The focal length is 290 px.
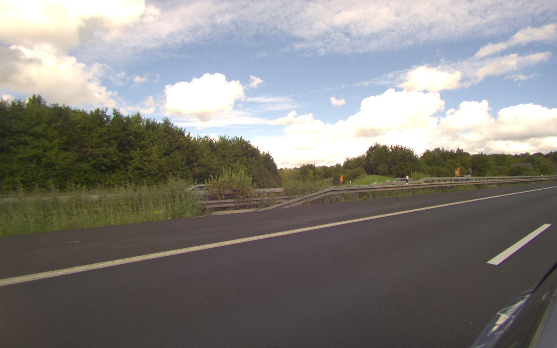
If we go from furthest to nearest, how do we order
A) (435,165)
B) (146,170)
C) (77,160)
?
(435,165)
(146,170)
(77,160)

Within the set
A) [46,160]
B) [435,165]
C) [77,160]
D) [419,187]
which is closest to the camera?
[419,187]

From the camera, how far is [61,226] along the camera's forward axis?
7.40 meters

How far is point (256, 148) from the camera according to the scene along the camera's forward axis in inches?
2706

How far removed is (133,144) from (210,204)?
35067mm

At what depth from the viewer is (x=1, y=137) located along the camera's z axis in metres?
32.6

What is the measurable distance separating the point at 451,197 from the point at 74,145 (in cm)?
4188

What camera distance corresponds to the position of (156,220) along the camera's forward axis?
27.2ft

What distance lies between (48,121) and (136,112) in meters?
13.6

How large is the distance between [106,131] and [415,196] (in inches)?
1561

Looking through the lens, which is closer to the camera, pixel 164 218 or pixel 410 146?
pixel 164 218

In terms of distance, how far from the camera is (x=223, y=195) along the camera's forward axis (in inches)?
498

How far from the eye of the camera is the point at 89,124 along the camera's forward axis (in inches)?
1566

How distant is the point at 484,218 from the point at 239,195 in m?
9.22

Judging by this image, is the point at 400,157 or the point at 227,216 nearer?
the point at 227,216

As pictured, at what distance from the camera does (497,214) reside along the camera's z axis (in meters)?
10.2

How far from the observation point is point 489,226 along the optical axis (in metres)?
7.85

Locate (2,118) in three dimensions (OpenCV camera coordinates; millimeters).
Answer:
(-30173, -5526, 31906)

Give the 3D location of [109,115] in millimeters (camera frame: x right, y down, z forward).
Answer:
(-23658, -7545, 41123)

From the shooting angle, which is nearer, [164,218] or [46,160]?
[164,218]

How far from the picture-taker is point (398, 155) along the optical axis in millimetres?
73443

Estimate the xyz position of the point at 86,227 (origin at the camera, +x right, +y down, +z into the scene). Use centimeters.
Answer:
(-476, 138, 728)

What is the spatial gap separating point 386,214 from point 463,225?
2.39 m
